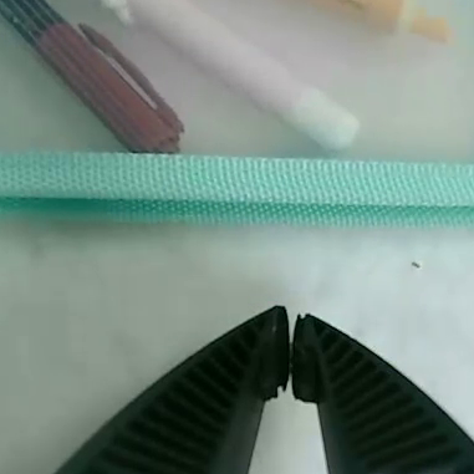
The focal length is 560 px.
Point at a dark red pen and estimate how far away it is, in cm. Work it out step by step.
Pixel: (90, 64)
Edges: (51, 65), (90, 28)
Size in the image = √((90 − 51)² + (65 − 28)²) = 54 px
True size ≈ 1.5 cm
Depth = focal length × true size ÷ size in the image = 560 × 1.5 ÷ 54 = 15.6 cm
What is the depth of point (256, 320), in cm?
13.1
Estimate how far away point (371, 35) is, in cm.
15.7
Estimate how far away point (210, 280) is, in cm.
15.6
